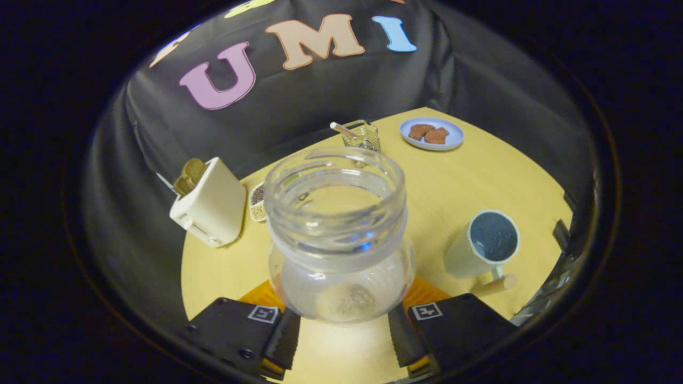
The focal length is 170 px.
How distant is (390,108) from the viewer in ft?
2.213

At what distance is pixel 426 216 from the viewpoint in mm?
293

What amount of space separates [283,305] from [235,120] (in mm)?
703

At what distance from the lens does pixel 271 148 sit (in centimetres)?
64.9

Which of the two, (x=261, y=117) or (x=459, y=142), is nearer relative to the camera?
(x=459, y=142)

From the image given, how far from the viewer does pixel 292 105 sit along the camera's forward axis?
554 mm

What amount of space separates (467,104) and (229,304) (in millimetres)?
1203

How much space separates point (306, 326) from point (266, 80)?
31.09 inches

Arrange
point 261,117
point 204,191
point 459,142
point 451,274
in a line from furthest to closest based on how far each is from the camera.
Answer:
1. point 261,117
2. point 459,142
3. point 204,191
4. point 451,274

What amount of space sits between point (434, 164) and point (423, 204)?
14.9cm

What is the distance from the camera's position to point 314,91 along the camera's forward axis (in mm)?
537

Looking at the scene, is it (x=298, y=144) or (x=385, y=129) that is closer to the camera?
(x=385, y=129)

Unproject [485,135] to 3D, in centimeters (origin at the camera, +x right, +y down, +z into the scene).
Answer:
(48.2, -25.2, 41.8)

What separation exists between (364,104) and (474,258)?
0.730 m

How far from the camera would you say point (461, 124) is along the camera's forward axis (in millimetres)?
485

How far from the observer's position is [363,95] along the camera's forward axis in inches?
23.82

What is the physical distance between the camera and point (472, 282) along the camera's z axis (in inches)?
7.33

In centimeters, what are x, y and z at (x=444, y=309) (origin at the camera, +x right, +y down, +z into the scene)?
(5.1, 6.6, 6.1)

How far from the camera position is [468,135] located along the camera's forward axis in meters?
0.435

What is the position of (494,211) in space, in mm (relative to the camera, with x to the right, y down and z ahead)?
(183, 18, 158)

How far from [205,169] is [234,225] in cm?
18.2

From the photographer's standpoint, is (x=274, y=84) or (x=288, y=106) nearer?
(x=274, y=84)

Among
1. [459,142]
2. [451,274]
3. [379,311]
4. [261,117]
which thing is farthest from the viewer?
[261,117]
